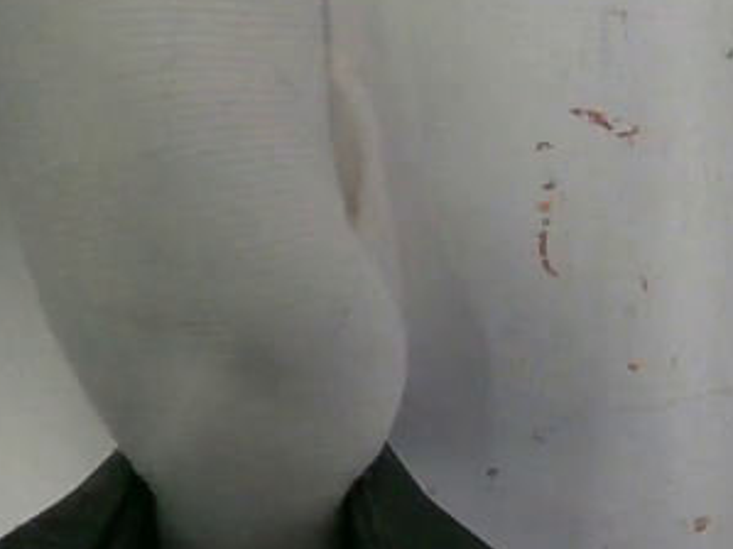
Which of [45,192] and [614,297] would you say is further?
[614,297]

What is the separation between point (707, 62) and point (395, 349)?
5.3 centimetres

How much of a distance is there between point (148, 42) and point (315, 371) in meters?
0.04

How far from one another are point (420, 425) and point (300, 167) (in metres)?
0.06

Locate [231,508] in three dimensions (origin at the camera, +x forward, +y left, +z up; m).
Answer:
(0.106, 0.015, -0.026)

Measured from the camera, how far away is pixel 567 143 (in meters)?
0.13

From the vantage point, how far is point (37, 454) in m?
0.16

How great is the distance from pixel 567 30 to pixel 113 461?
79 millimetres

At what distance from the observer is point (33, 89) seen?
3.90 inches

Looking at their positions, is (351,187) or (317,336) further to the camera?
(351,187)

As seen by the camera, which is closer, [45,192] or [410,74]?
[45,192]

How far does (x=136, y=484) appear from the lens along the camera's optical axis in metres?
0.11

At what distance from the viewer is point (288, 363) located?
4.11 inches

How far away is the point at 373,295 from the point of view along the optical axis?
11.1 cm

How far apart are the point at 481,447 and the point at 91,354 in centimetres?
6.6

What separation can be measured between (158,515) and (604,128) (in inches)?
2.95

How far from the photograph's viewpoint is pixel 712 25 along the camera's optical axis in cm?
12.3

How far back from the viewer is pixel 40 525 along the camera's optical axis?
0.313 ft

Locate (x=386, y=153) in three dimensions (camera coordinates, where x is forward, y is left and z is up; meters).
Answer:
(0.135, -0.002, 0.017)

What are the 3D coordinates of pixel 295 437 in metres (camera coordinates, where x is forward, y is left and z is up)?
(0.107, 0.008, -0.018)

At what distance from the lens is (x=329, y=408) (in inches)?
4.25
